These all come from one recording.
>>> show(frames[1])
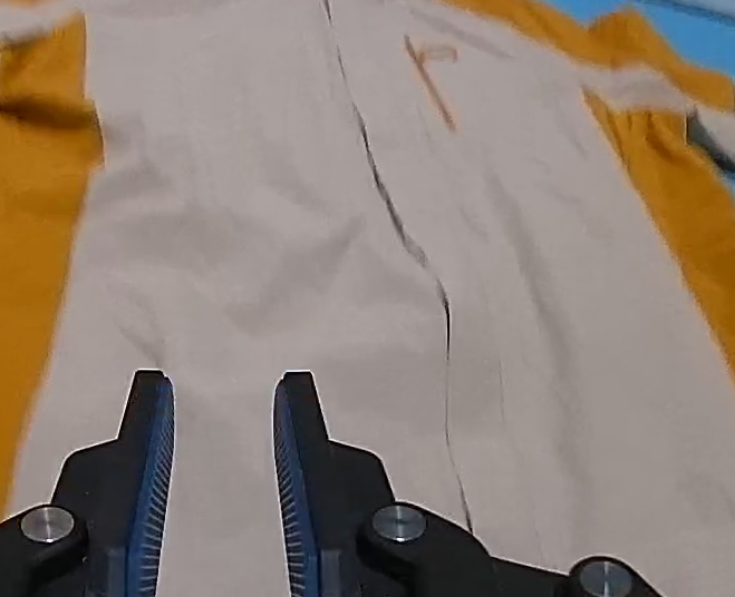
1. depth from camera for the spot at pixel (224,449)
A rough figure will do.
Roughly 301 mm from the viewpoint.
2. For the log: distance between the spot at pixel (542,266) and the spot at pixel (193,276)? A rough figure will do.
My estimate is 227 mm.
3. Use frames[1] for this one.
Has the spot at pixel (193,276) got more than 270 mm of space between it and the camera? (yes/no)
yes
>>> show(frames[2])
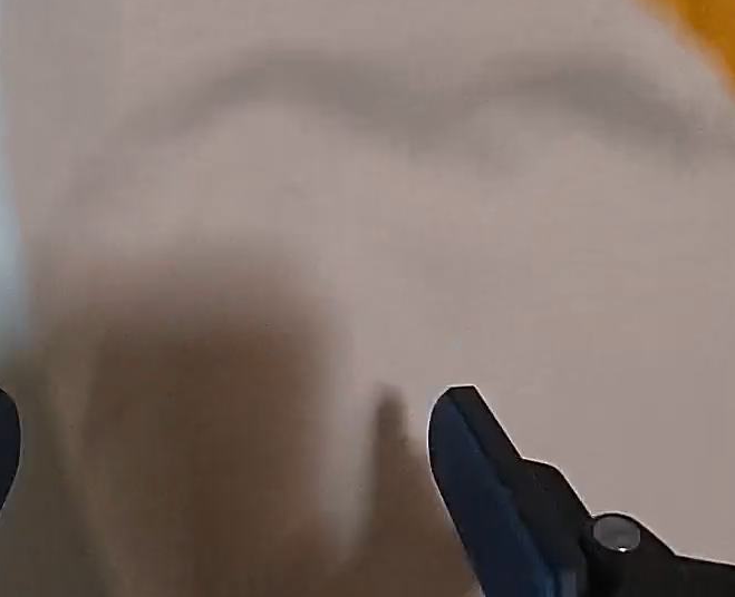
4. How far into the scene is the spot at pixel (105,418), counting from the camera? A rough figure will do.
About 189 mm from the camera.
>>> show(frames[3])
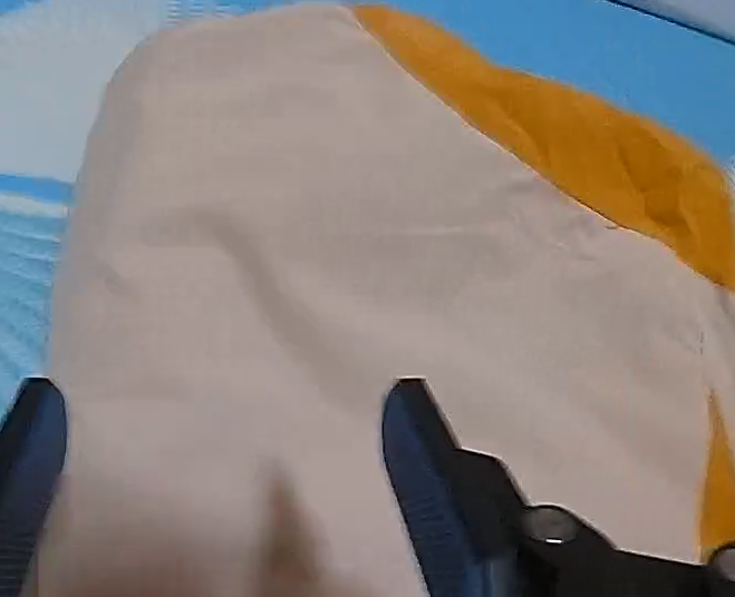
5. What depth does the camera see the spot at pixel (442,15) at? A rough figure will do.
That's 459 mm.
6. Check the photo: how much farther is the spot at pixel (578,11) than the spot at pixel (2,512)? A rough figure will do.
About 506 mm further away.
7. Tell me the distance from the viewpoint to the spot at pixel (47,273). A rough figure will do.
About 242 mm from the camera.
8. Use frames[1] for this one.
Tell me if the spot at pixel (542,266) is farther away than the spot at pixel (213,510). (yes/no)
yes
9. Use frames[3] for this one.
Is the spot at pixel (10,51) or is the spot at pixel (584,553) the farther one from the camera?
the spot at pixel (10,51)
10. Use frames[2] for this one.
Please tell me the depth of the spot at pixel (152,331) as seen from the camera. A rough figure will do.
Roughly 197 mm.
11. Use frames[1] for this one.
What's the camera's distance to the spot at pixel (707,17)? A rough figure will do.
Around 944 mm.
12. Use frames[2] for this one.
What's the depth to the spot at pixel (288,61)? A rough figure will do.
It's about 226 mm away.
